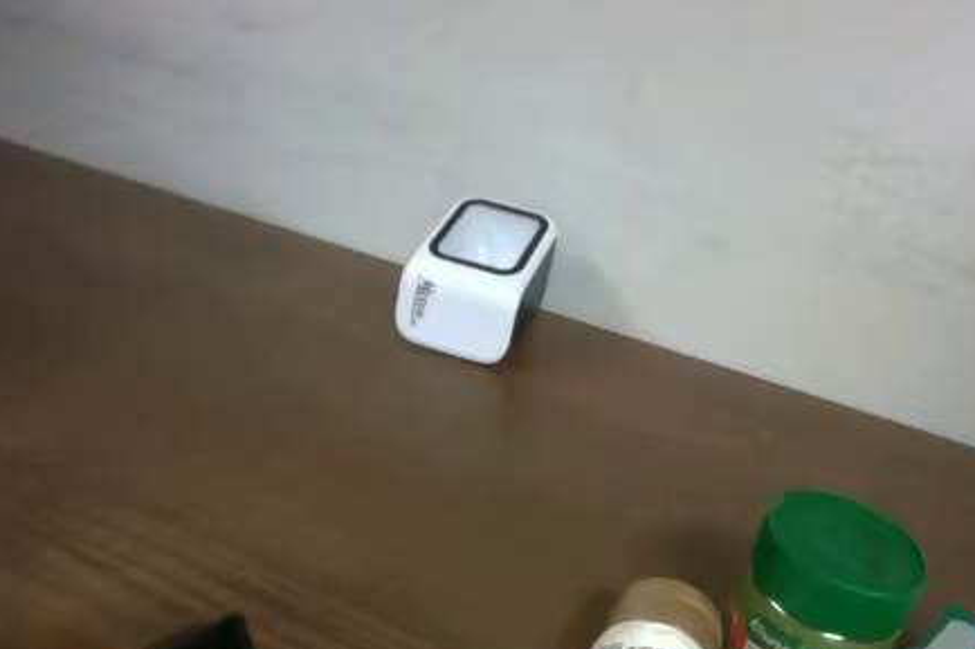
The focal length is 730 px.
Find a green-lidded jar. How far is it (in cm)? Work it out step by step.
Pixel: (825, 596)
Edge pixels: (751, 577), (894, 641)
Size in the image = sqrt((894 - 751)**2 + (641 - 577)**2) = 157 px
Real size ~ 5.8 cm
Depth = focal length * real size / size in the image = 730 * 5.8 / 157 = 27.0 cm
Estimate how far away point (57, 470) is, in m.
0.354
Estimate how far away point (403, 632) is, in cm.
31.3
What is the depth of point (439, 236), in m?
0.555
